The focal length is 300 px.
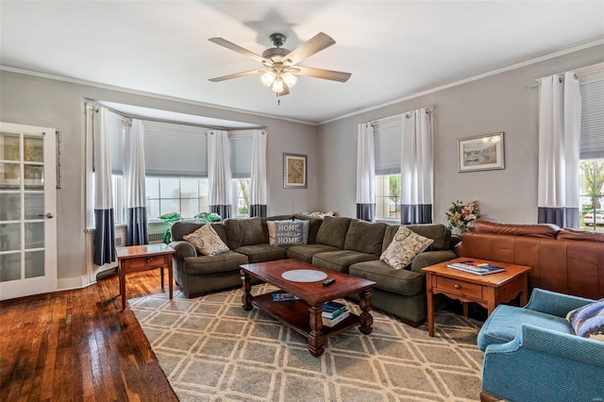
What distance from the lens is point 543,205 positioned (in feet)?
10.6

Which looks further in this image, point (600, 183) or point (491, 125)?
point (491, 125)

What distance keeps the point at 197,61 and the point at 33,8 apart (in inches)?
54.5

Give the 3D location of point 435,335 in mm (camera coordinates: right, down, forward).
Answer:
(1186, 1195, 2650)

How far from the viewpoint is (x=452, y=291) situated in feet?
7.96

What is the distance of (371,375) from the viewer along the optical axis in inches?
82.1

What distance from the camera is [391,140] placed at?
16.2ft

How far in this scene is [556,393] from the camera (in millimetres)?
1396

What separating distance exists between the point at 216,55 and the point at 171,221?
304cm

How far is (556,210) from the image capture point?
3.15 m

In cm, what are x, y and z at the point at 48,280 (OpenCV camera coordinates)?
(-322, 101, 379)

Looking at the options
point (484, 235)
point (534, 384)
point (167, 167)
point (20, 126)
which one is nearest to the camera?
point (534, 384)

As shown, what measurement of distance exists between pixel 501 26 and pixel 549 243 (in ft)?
6.47

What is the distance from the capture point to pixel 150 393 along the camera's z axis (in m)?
1.92

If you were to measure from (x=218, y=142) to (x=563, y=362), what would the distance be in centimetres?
551

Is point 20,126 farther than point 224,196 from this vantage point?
No

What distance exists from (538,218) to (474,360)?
1.98m

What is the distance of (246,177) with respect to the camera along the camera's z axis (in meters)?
5.89

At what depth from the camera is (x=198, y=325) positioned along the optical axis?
2883mm

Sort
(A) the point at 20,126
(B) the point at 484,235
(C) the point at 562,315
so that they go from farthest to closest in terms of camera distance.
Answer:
(A) the point at 20,126, (B) the point at 484,235, (C) the point at 562,315

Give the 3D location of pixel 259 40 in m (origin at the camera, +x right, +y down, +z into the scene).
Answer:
(-0.42, -1.57, 2.91)

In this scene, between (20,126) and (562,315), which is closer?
(562,315)

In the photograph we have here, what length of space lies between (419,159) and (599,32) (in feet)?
7.06
